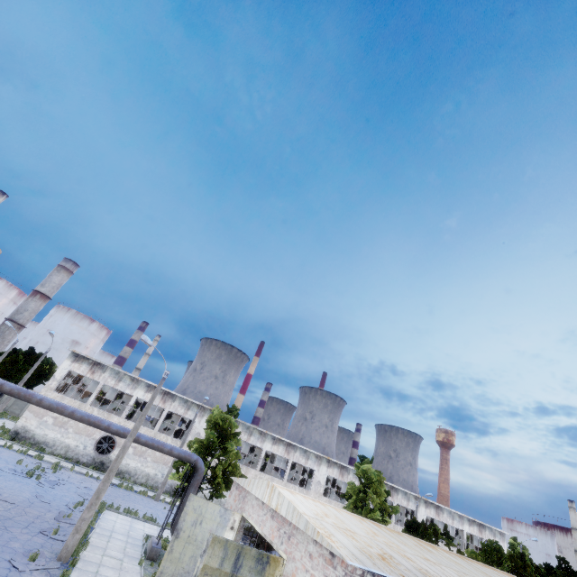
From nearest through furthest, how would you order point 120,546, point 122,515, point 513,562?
point 120,546 → point 122,515 → point 513,562

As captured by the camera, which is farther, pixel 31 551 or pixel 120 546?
pixel 120 546

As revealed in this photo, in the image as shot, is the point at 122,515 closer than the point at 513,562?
Yes

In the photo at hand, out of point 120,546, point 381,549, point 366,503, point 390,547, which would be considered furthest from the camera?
point 366,503

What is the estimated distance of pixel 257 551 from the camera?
9594 mm

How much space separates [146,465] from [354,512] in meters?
24.1

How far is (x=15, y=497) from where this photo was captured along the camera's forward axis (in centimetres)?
1742

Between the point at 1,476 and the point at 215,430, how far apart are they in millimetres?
14304

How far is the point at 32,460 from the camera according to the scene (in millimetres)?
26016

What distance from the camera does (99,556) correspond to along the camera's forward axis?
47.6 ft

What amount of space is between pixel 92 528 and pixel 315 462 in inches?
1178

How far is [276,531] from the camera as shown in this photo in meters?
11.0

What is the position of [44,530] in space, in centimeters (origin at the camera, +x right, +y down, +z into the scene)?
(-1251, 1242, 1480)

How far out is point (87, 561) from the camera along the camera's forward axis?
1367 cm

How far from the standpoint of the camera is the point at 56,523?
16.2 metres

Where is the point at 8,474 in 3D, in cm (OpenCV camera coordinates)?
(-1991, 1324, 2052)

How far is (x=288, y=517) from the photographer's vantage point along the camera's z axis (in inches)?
404

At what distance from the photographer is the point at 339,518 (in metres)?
11.3

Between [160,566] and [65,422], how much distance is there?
26.6 m

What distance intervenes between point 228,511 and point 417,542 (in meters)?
9.04

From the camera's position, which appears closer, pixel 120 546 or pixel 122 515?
pixel 120 546

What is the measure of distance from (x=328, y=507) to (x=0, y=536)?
14717mm

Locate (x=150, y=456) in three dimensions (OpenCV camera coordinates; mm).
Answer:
(-16115, 19579, 33594)
